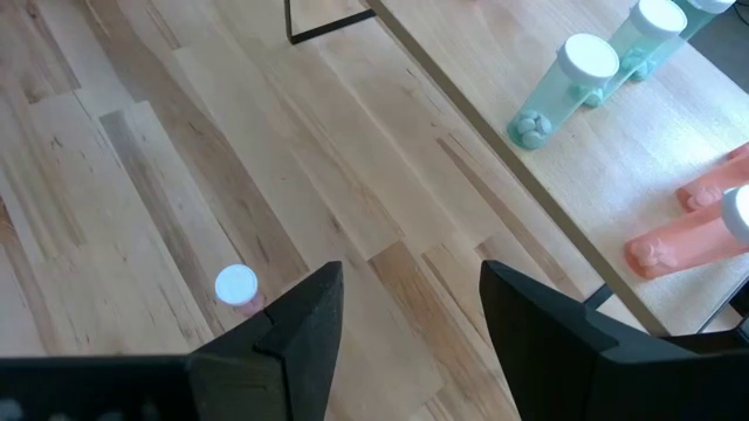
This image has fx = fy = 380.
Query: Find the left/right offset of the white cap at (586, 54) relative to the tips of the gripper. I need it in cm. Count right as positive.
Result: +8.0
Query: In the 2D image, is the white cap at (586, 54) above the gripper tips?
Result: Yep
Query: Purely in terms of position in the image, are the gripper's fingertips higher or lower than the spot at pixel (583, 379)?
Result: Higher
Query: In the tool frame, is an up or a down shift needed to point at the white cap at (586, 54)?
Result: up
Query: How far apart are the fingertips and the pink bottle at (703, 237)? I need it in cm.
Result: 13.9
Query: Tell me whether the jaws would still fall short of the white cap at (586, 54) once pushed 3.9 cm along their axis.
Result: Yep
